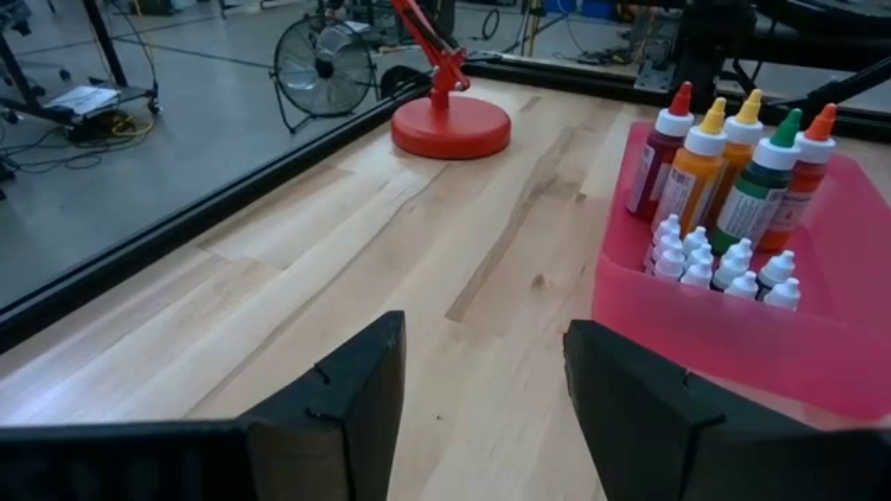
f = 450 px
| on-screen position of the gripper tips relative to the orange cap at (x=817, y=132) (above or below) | below |
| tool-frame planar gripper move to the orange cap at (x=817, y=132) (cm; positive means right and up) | +27.4, +2.6 |
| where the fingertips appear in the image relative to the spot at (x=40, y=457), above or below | above |
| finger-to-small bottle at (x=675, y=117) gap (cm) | 35.9 |
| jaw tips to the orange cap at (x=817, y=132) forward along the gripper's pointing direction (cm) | 26.1 |
